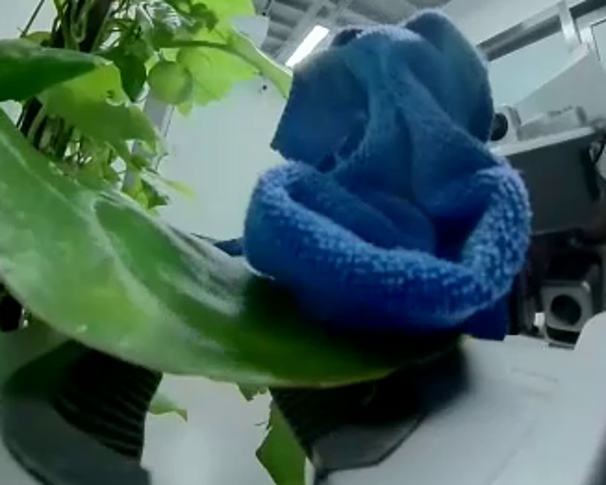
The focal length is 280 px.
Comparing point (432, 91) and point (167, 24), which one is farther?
point (167, 24)

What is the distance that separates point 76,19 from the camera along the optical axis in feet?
0.774

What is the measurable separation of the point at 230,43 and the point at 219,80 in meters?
0.216

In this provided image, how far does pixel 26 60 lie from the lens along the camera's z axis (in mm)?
87

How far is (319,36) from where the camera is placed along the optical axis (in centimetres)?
297.4

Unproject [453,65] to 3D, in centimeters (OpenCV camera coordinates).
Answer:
(5.7, -5.7, 8.6)

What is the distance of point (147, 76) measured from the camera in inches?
11.40

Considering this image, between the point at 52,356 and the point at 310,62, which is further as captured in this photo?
the point at 310,62

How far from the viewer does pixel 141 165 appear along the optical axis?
360mm

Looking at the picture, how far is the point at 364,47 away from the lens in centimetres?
8.9

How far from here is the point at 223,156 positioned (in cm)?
417.3

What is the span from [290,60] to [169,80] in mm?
4178

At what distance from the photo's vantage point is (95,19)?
0.860 ft

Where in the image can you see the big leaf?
(89,261)

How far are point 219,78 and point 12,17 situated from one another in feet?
1.896

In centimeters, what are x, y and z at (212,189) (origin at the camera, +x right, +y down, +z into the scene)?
(-138.9, -79.9, 414.3)

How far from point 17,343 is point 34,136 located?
408mm

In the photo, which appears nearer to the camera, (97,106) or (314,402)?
(314,402)
